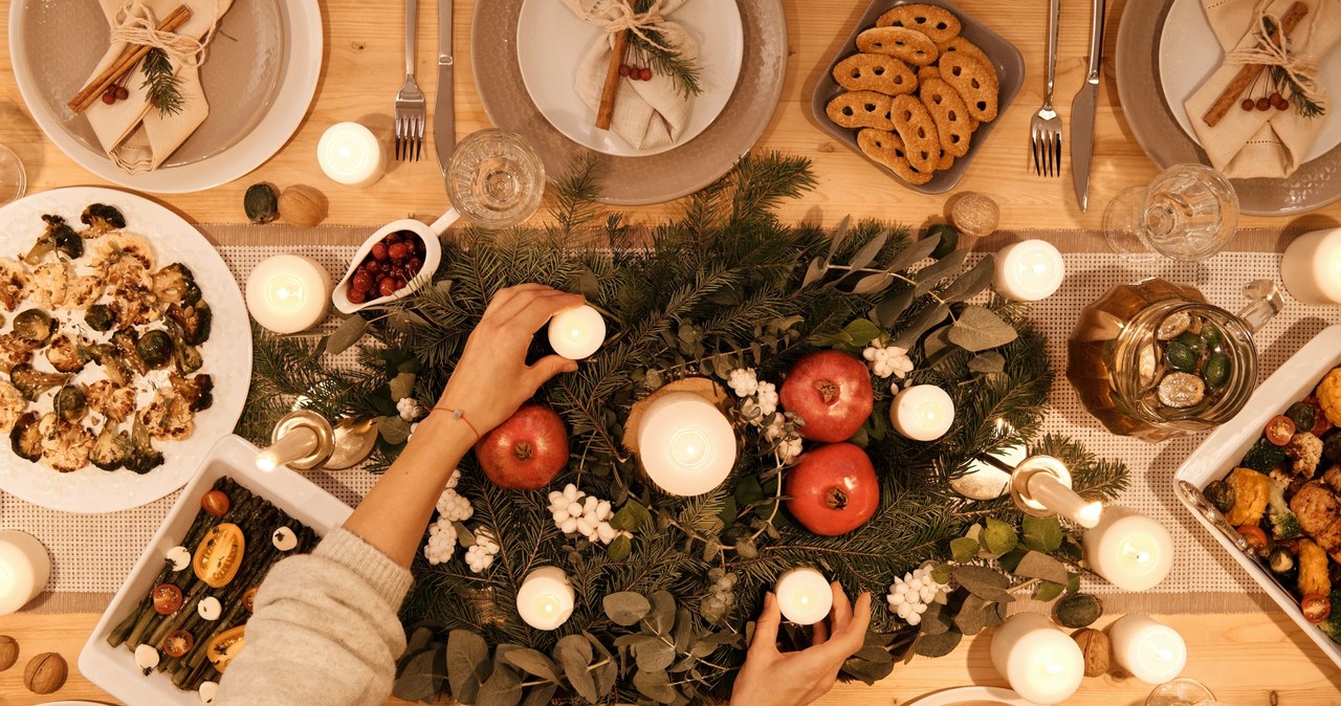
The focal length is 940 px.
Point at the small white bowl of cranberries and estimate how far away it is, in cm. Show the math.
Location: (389, 265)
Edge pixels: (335, 306), (434, 232)
Apparent size = sqrt((434 - 335)**2 + (306 - 232)**2) = 124 px
Physical size ~ 10.9 cm
Depth = focal length * physical size / apparent size = 940 * 10.9 / 124 = 82.6 cm
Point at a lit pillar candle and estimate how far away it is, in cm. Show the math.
Location: (685, 443)
Edge pixels: (659, 397), (711, 489)
Apparent size = sqrt((711 - 659)**2 + (489 - 397)**2) = 106 px
Physical size ~ 7.7 cm
Depth = focal length * physical size / apparent size = 940 * 7.7 / 106 = 68.3 cm
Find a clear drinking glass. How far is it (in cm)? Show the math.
Location: (1173, 216)
Edge pixels: (1104, 232), (1238, 200)
Apparent size = sqrt((1238 - 1104)**2 + (232 - 200)**2) = 138 px
Physical size ~ 12.9 cm
Depth = focal length * physical size / apparent size = 940 * 12.9 / 138 = 87.9 cm
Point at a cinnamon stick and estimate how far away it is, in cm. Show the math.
Location: (612, 81)
Edge pixels: (601, 129), (623, 29)
Apparent size = sqrt((623 - 601)**2 + (129 - 29)**2) = 102 px
Physical size ~ 9.2 cm
Depth = focal length * physical size / apparent size = 940 * 9.2 / 102 = 84.8 cm
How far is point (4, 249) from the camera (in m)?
0.88
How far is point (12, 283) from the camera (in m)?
0.88
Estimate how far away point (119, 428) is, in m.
0.89
